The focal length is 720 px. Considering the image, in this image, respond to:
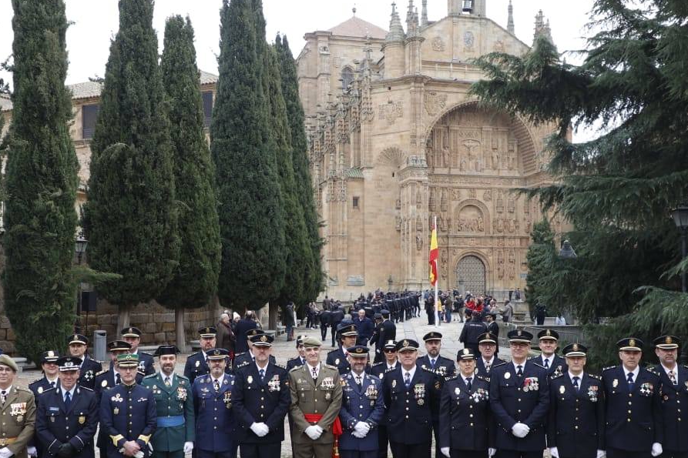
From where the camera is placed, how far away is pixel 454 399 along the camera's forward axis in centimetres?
626

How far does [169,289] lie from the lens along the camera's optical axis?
2032cm

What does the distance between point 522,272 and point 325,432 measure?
46.2m

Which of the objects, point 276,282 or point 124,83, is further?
point 276,282

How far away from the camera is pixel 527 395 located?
6229 mm

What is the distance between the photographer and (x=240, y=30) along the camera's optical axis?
23.5m

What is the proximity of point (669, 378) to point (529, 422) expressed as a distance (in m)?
1.28

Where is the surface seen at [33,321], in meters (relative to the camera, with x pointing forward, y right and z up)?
(15.26, -6.65, -1.98)

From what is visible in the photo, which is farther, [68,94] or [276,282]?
[276,282]

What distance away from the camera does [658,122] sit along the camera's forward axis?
13279mm

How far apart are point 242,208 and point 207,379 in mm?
16908

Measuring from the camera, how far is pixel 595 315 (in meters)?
14.2

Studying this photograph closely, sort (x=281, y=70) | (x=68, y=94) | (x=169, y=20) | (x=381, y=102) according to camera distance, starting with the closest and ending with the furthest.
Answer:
1. (x=68, y=94)
2. (x=169, y=20)
3. (x=281, y=70)
4. (x=381, y=102)

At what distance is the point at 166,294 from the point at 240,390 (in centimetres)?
1472

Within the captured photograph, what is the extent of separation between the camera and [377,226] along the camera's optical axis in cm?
4755

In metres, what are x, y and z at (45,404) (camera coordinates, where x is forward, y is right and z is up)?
(5.68, -2.40, -1.41)

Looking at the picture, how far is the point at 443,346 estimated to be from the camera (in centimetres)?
2231

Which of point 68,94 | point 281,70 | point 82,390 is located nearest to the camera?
point 82,390

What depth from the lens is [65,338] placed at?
1571 cm

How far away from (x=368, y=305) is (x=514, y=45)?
30.4 m

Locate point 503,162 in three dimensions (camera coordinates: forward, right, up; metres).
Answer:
(51.33, 11.16, 4.66)

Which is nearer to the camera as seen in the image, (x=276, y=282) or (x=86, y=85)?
(x=276, y=282)

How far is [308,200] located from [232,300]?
847cm
